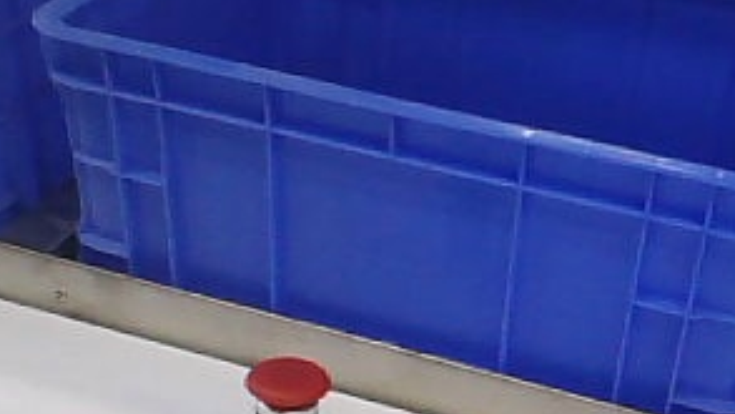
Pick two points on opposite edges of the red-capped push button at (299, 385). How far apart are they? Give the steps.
True span ≈ 3.7 cm
Edges: (247, 385), (329, 385)
Apparent span = 329 - 247 = 82 px
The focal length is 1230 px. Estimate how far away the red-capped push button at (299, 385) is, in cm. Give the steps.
Depth = focal length × true span / apparent span = 1230 × 3.7 / 82 = 55.5 cm
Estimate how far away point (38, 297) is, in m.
0.749
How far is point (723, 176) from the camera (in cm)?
57.0
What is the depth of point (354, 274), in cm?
67.5
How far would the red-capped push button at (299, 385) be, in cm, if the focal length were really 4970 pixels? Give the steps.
Depth = focal length × true span / apparent span = 4970 × 3.7 / 82 = 224.3 cm
